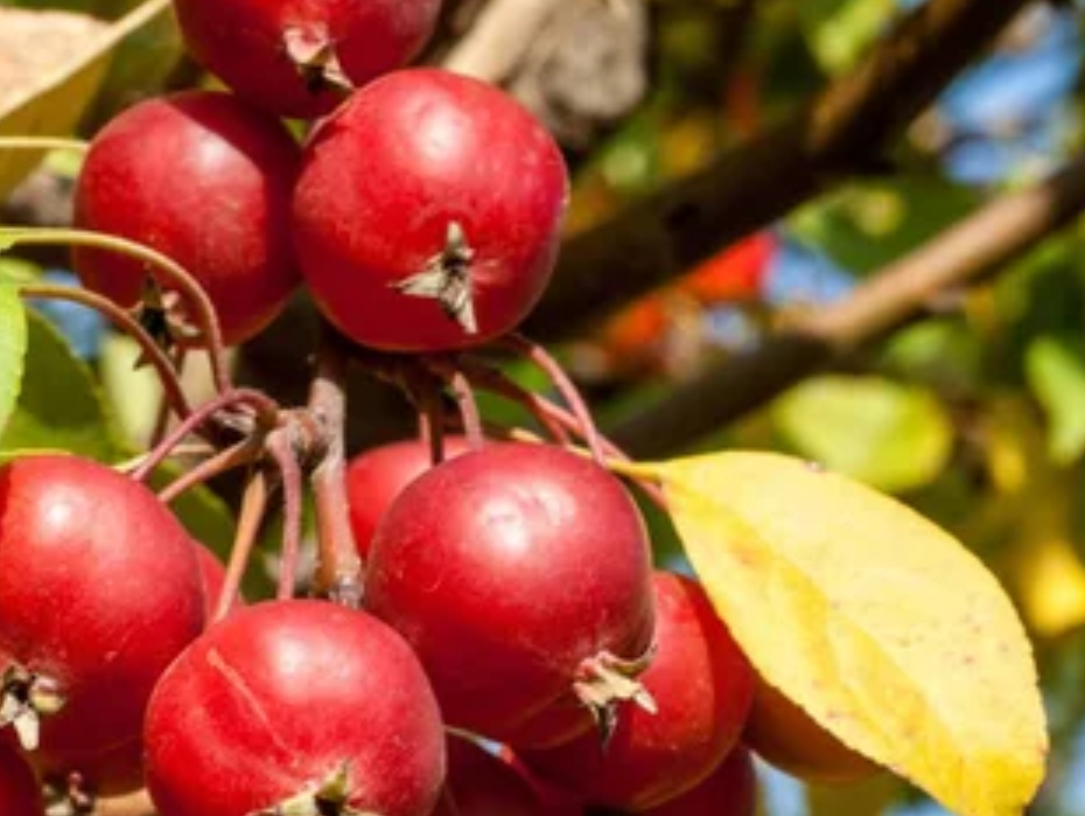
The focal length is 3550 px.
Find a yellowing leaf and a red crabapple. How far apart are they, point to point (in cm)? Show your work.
Yellowing leaf: pixel (869, 625), depth ≈ 33.9 cm
Red crabapple: pixel (61, 611), depth ≈ 31.3 cm
Gap in the image plane ≈ 7.5 cm
Depth gap = 33.9 − 31.3 = 2.6 cm
Distance = √(gap in the image plane² + depth gap²) = √(7.5² + 2.6²) = 7.9 cm
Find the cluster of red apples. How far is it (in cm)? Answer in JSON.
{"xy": [309, 719], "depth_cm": 30.3}
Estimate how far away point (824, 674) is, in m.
0.334
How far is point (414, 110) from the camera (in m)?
0.342
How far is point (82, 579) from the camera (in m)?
0.314
